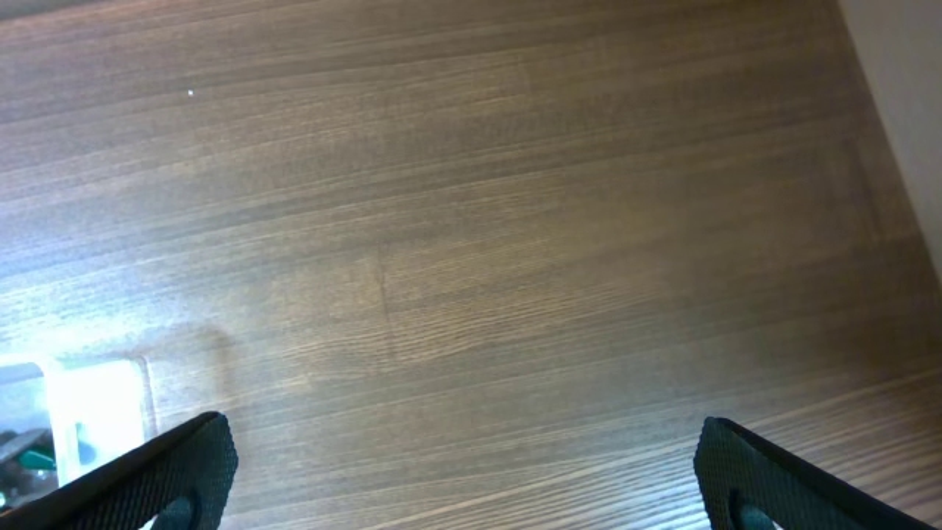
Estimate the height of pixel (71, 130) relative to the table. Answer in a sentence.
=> Relative to the table, the height of pixel (71, 130) is 0 millimetres.
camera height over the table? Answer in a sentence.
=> The camera is 415 millimetres above the table.
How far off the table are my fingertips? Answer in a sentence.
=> The tool tip's height over the table is 316 millimetres.
